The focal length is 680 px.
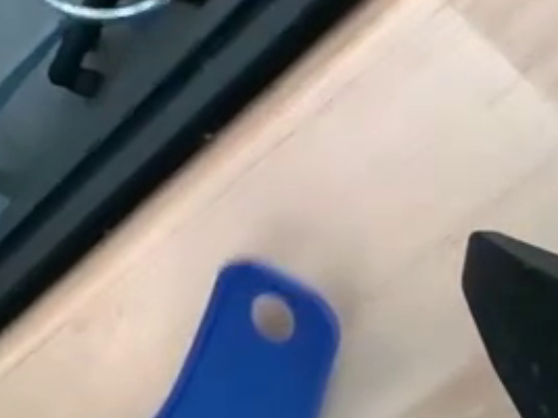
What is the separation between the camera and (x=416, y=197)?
0.152m

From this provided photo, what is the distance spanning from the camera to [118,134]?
174 mm

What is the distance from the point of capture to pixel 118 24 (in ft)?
3.495

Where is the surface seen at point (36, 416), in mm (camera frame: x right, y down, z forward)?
(-69, 59, 187)

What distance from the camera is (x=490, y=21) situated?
0.481 ft

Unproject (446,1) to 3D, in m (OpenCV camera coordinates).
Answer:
(0.035, -0.045, 0.150)

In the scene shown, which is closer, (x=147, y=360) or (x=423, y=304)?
(x=423, y=304)

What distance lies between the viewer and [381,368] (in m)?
0.155

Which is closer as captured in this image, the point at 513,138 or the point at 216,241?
the point at 513,138

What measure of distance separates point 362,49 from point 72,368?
11.3 cm

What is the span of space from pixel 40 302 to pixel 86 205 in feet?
0.112

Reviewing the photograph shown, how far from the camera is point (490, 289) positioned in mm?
109

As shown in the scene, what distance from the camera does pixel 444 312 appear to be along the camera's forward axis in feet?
0.494

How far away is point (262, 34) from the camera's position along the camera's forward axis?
16.0 cm

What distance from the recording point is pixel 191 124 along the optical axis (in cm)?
16.8

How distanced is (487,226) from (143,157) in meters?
0.082

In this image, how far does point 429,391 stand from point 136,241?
78 millimetres

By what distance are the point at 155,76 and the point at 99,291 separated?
6.0 centimetres

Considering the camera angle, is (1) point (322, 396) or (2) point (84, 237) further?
(2) point (84, 237)

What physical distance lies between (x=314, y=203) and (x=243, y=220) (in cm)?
1.8

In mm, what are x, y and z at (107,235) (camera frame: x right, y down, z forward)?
(-47, 7, 182)
